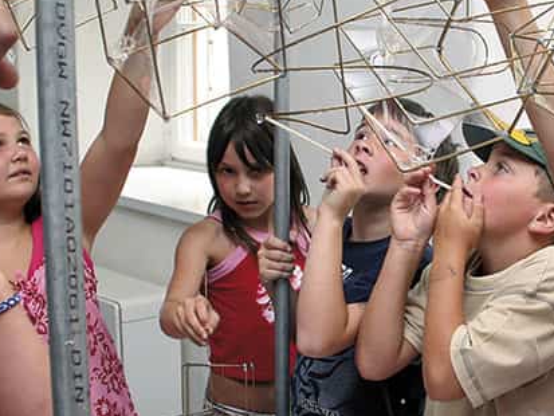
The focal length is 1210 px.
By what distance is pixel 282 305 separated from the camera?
1.71 metres

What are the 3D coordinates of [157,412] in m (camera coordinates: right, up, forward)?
(-0.30, -0.52, 3.09)

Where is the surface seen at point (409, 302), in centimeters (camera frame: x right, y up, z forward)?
(19, -14, 175)

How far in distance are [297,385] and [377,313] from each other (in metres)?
0.21

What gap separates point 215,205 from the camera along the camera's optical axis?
226 centimetres

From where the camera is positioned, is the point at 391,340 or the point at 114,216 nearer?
the point at 391,340

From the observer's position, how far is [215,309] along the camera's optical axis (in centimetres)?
212

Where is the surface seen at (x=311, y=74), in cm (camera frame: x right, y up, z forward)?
(7, 27, 247)

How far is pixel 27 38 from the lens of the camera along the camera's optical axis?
278 centimetres

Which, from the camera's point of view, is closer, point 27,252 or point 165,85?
point 27,252

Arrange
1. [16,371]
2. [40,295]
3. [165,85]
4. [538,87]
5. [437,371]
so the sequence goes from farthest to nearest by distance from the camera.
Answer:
[165,85] > [40,295] > [437,371] > [16,371] > [538,87]

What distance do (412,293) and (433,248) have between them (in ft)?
0.26

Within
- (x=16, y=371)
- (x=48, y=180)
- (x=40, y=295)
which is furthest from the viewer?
(x=40, y=295)

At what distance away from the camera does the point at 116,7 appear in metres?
1.07

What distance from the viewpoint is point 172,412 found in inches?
122

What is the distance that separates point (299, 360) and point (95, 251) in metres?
2.18

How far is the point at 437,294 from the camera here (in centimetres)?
160

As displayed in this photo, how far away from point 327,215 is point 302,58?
0.66m

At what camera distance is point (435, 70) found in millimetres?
1055

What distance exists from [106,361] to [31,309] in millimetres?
181

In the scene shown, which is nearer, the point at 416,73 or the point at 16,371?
the point at 416,73

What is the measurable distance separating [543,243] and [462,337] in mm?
227

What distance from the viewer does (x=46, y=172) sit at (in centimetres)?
79
